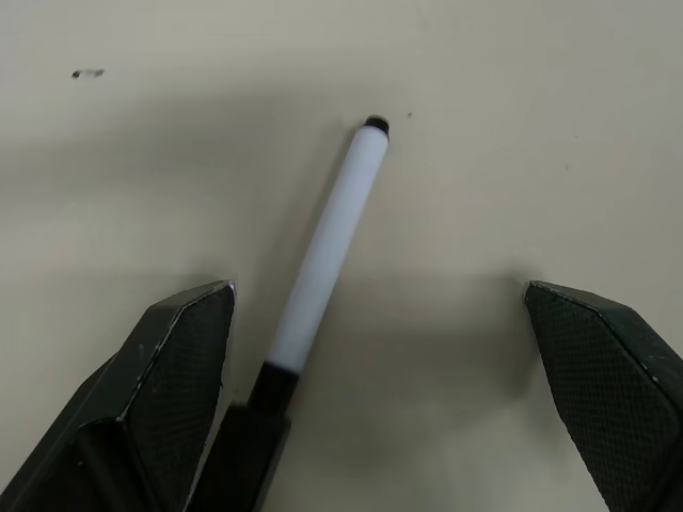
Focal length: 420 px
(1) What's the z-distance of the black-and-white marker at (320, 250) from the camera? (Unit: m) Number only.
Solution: 0.097
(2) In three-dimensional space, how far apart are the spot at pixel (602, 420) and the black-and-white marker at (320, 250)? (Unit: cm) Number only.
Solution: 6.3
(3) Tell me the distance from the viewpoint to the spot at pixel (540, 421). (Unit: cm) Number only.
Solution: 9.2
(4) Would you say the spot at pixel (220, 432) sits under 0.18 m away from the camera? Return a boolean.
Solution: true
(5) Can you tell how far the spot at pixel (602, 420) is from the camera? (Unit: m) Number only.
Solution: 0.071
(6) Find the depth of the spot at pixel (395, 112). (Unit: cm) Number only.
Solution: 11.3
